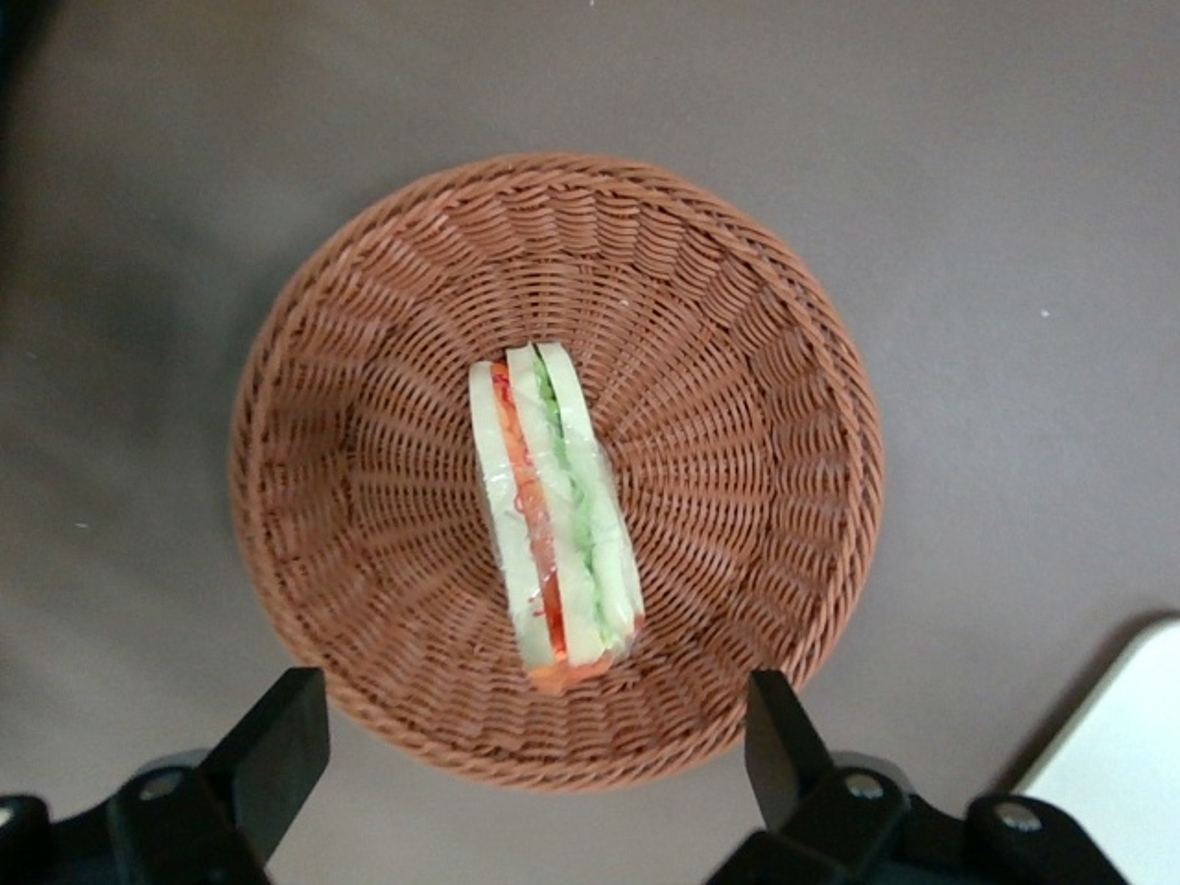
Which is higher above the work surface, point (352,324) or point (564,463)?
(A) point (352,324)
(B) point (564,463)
(B)
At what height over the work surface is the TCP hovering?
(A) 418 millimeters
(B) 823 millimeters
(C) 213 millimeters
(C)
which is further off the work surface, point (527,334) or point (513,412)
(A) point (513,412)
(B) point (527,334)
(A)
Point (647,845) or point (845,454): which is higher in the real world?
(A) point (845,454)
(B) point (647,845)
(A)
